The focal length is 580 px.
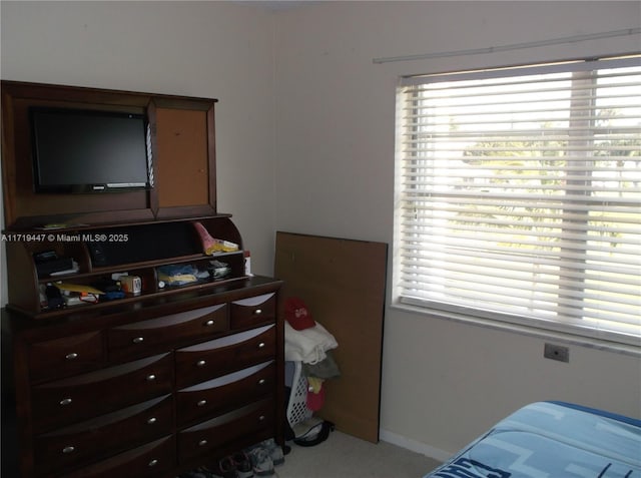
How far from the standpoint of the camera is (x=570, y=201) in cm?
267

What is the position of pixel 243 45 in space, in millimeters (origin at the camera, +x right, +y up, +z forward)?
(-456, 1151, 3432)

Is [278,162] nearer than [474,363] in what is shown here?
No

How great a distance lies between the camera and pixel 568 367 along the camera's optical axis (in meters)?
2.66

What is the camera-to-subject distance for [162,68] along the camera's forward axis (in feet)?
9.93

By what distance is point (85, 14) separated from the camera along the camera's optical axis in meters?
2.67

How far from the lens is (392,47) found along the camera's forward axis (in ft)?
10.2

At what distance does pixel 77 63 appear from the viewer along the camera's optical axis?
105 inches

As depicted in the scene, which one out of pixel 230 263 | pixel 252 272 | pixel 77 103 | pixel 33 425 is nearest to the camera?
pixel 33 425

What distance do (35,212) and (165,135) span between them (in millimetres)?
718

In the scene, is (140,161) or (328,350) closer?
(140,161)

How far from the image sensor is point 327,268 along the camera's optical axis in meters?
3.43

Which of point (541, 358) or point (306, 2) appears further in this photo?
point (306, 2)

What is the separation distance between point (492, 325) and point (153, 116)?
1.95 metres

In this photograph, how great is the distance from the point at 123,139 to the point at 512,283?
1992 millimetres

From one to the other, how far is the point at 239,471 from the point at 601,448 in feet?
5.67

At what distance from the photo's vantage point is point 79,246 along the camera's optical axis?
2.46 metres

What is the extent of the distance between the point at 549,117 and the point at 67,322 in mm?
2269

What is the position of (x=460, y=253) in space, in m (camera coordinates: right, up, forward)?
(0.73, -0.07, 3.02)

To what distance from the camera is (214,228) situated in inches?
122

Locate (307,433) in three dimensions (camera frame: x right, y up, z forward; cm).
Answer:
(-7, -112, 331)

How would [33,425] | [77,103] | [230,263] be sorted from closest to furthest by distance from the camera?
[33,425], [77,103], [230,263]

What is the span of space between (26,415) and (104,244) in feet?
2.55
